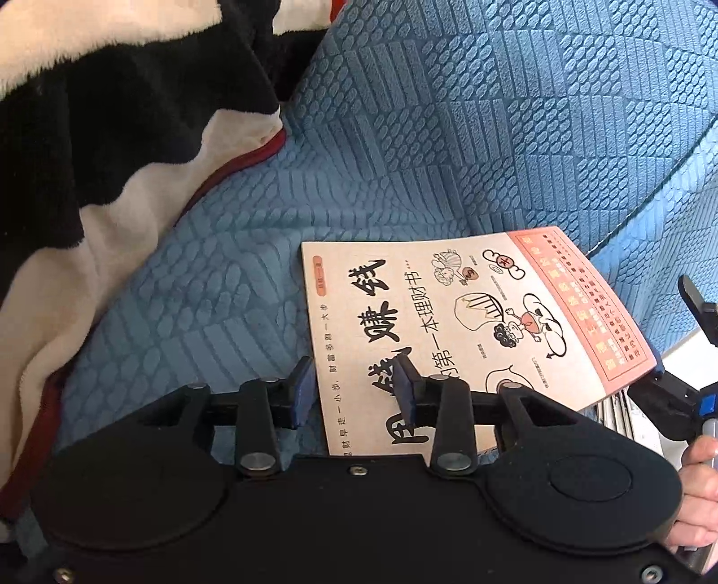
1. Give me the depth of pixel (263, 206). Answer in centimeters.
21.3 cm
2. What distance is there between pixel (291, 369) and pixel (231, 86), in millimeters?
155 mm
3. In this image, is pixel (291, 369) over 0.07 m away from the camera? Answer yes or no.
Yes
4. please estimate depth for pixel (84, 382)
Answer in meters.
0.108 m
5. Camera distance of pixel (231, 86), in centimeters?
15.1 cm
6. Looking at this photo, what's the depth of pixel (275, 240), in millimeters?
205 mm
